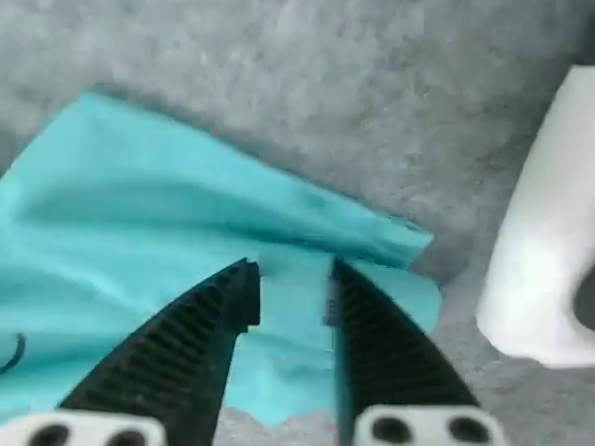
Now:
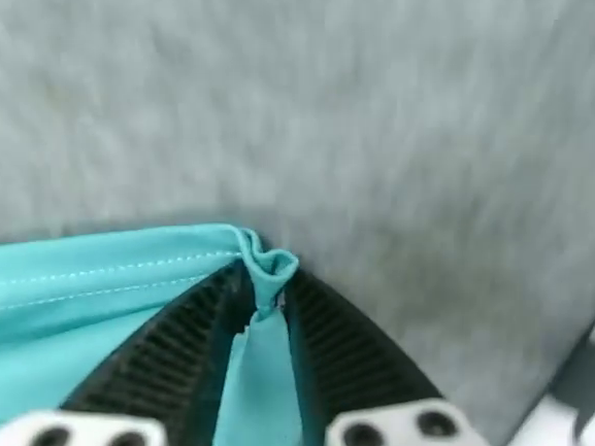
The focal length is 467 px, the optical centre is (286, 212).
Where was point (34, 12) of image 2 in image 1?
out of view
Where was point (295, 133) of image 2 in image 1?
out of view
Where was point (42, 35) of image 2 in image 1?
out of view
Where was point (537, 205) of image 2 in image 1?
out of view
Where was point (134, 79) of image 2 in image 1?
out of view
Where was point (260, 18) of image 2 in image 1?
out of view
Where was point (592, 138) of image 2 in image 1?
out of view
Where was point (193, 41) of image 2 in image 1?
out of view
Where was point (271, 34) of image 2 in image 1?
out of view
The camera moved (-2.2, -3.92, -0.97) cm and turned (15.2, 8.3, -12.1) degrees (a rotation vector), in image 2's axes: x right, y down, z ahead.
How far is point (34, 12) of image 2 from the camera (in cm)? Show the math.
Match in image 1: out of view, so can't triangulate
Depth by eye ~ 10.2 cm
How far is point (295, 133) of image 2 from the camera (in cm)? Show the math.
Match in image 1: out of view, so can't triangulate
Depth by eye ~ 11.0 cm
